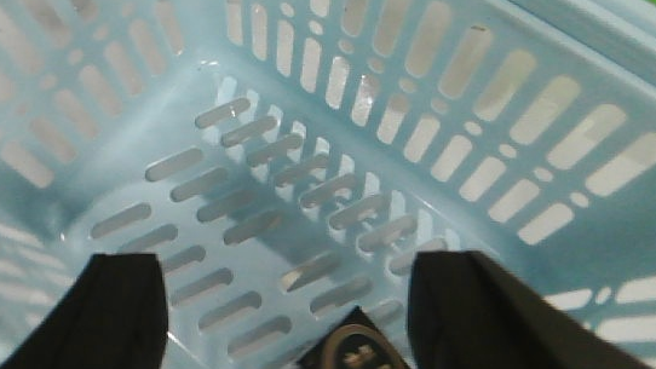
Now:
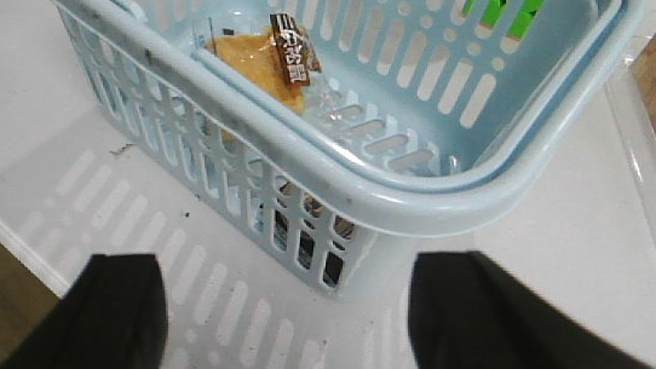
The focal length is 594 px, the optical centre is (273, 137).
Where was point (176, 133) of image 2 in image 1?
hidden
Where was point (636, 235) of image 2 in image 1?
out of view
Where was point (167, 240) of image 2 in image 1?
out of view
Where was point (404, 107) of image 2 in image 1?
[442, 199]
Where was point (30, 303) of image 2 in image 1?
hidden
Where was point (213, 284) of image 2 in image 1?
out of view
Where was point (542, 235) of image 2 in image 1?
out of view
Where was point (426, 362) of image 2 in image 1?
on the gripper
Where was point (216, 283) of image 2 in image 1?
out of view
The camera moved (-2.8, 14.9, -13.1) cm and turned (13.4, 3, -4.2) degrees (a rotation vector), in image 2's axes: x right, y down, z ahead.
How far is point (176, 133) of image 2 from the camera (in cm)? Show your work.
In image 1: hidden, so can't triangulate
Depth by eye: about 36.6 cm
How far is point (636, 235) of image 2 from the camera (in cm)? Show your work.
In image 1: out of view, so can't triangulate
Depth by eye: about 43.6 cm
